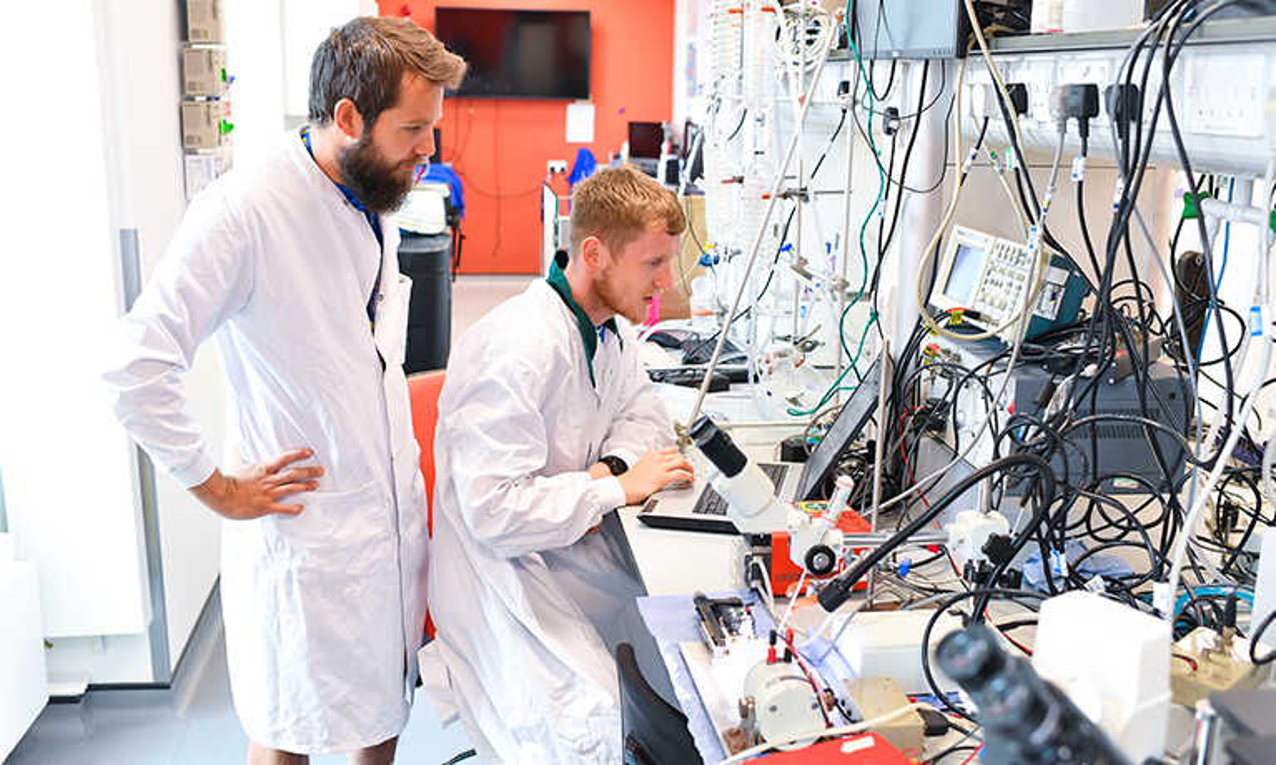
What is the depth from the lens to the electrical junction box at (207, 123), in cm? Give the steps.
Edge pixels: (182, 125), (233, 125)
Actual span across the line of sight ≈ 12.7 cm
Span in the image = 233 − 182 = 51 px
Focal length ≈ 990 px
Depth = focal length × actual span ÷ span in the image = 990 × 12.7 ÷ 51 = 246.5 cm
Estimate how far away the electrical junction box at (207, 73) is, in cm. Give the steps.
Edge pixels: (204, 45), (204, 96)
Actual span across the line of sight ≈ 12.5 cm
Span in the image = 96 − 45 = 51 px
Depth = focal length × actual span ÷ span in the image = 990 × 12.5 ÷ 51 = 242.6 cm
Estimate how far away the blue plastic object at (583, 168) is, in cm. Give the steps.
Edge pixels: (586, 147), (570, 188)
Actual span across the line of sight ≈ 34.0 cm
Span in the image = √((586 − 570)² + (188 − 147)²) = 44 px
Depth = focal length × actual span ÷ span in the image = 990 × 34.0 ÷ 44 = 765.0 cm
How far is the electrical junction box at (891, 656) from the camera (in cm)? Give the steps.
Edge pixels: (846, 626), (962, 626)
Actual span across the line of sight ≈ 13.7 cm
Span in the image = 962 − 846 = 116 px
Depth = focal length × actual span ÷ span in the image = 990 × 13.7 ÷ 116 = 116.9 cm
